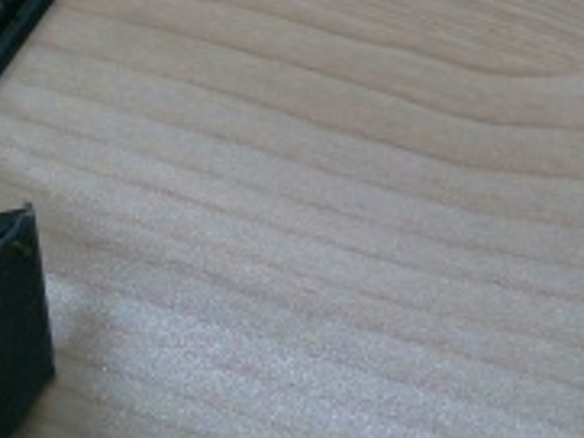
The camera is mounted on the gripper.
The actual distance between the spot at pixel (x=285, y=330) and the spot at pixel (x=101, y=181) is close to 3.8cm.
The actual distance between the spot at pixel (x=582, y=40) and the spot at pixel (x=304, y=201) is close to 5.7cm.
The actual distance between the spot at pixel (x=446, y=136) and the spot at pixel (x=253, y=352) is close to 4.6cm.
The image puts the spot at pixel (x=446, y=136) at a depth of 11.2cm.
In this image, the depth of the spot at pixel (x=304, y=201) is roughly 10.9cm.
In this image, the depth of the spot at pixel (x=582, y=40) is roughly 11.9cm.
